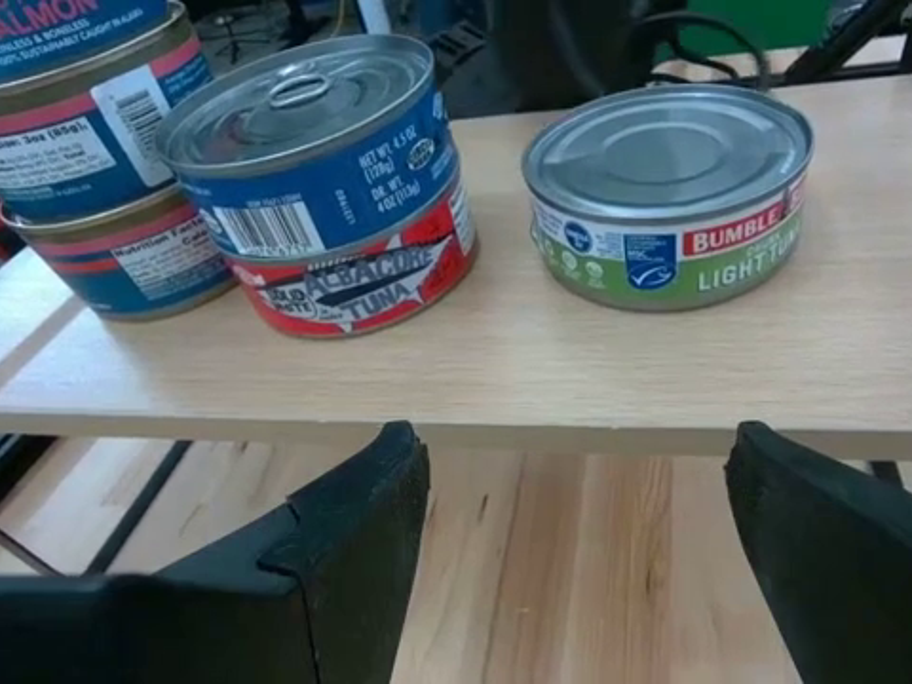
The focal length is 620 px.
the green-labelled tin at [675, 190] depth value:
16 cm
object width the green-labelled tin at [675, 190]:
7 cm
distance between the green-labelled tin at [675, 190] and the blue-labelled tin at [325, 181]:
9 cm
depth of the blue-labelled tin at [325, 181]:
16 cm
